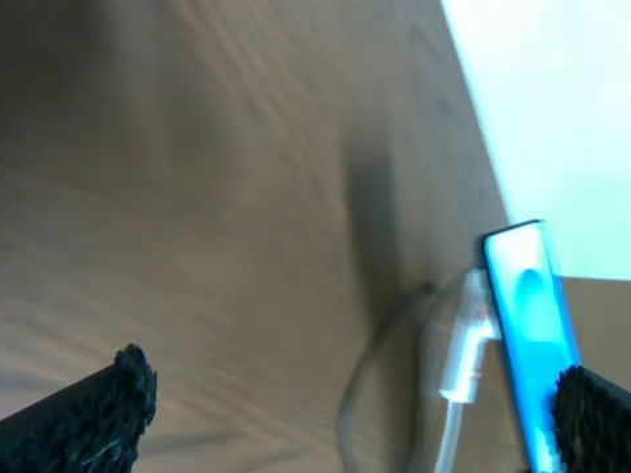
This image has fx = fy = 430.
Q: Which one is closer to the lens, pixel (197, 243) or pixel (291, 55), in this image?
A: Pixel (197, 243)
Q: Checking: how far is pixel (331, 163) from my camera right now? A rough figure will do.
A: 14 inches
Q: Who's farther from the camera here, pixel (375, 213) or pixel (63, 279)?
A: Pixel (375, 213)
Q: Under 13 inches from the camera, pixel (33, 139)? (yes/no)
A: Yes
Q: Estimate how far pixel (539, 270) lies from pixel (331, 163) in the physical scene. A rough figure will do.
A: 7 inches
Q: Calculate the distance from pixel (291, 55) to pixel (33, 139). A rough figure will do.
A: 7 inches
Q: Tell me the distance between the camera and pixel (539, 270). A rough figure will do.
A: 10 inches
